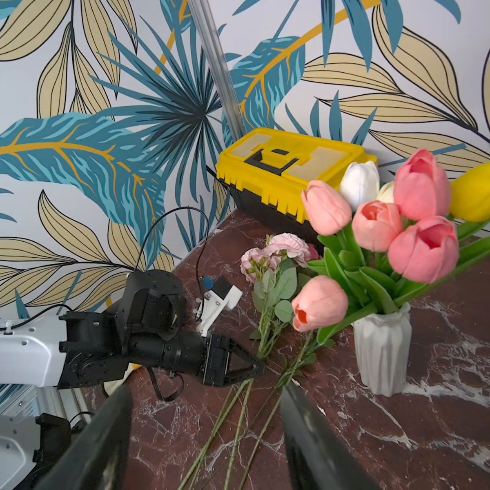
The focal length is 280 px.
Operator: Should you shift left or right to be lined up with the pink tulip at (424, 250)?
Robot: From the hand's current position, the pink tulip at (424, 250) is to the right.
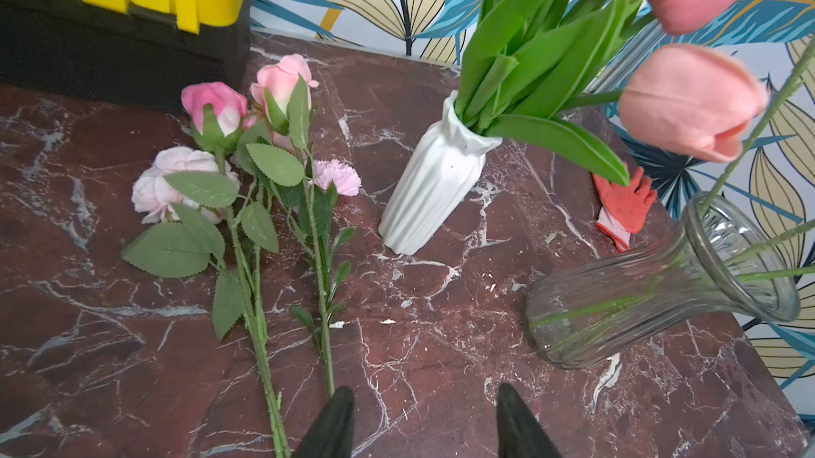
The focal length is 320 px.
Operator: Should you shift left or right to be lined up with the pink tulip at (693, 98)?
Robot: From the hand's current position, the pink tulip at (693, 98) is to the right.
